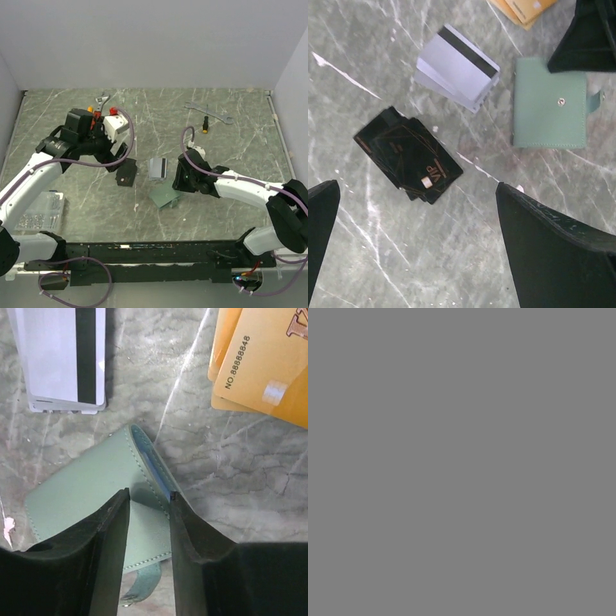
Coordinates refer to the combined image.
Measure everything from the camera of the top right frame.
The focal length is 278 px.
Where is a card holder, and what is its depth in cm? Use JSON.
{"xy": [548, 103], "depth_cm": 31.8}
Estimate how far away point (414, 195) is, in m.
0.33
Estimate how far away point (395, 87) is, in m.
0.34
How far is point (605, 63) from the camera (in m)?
0.26
